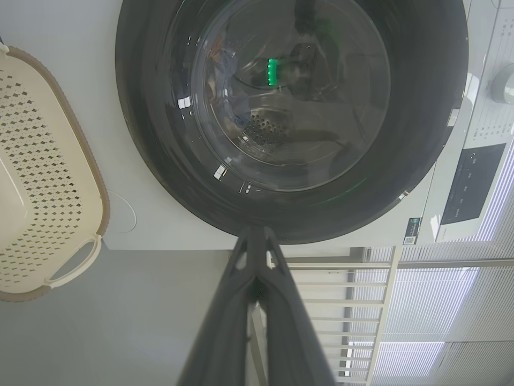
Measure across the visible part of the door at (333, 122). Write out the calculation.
True size ≈ 45.7 cm
Opposite edges: (126, 122), (446, 122)
Size in the image = 446 − 126 = 320 px
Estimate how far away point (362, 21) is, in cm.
34.3
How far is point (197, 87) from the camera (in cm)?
40.1
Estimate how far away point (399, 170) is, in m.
0.391
